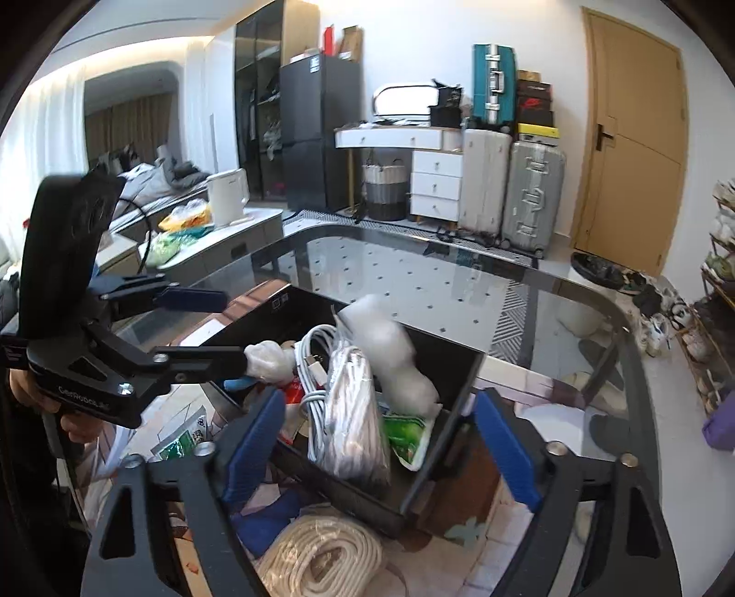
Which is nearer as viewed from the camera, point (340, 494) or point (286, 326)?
point (340, 494)

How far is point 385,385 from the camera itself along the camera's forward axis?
0.190 meters

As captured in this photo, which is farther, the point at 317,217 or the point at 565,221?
the point at 317,217

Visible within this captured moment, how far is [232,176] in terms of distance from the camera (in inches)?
36.23

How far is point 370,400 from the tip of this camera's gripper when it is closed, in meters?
0.020

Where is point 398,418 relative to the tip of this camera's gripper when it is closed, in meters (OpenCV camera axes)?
(0.012, 0.037, 0.070)

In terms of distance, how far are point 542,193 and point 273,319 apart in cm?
171.9

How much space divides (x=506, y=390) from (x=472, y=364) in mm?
88

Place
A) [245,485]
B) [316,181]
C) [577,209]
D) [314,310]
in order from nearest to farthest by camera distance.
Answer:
[245,485] → [314,310] → [577,209] → [316,181]

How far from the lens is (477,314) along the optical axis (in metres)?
0.359

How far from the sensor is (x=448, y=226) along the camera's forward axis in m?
1.886

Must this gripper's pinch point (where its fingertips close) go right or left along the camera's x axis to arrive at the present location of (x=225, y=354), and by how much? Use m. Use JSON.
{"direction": "left", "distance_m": 0.082}

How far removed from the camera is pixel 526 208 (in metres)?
1.471

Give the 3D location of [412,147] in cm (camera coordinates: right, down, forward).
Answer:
(21.0, -115.7, 165.0)

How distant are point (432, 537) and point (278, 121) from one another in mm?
2963

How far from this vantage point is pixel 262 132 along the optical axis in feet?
7.205

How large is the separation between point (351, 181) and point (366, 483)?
245.5 centimetres

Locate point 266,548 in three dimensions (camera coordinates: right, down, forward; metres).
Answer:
(-0.074, 0.149, 0.126)

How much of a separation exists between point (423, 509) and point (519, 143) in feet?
5.987

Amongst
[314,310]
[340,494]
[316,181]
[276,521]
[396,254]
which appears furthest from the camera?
[316,181]

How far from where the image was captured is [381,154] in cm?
211.2

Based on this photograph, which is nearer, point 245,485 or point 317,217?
point 245,485

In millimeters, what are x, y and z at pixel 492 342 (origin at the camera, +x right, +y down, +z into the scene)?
(127, 28, 306)

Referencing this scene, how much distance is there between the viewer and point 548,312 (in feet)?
1.183

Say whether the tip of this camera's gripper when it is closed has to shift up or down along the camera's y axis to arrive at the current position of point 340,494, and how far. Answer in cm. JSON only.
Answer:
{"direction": "down", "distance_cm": 5.2}

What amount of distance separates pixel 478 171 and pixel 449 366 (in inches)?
68.00

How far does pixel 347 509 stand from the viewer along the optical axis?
0.136 meters
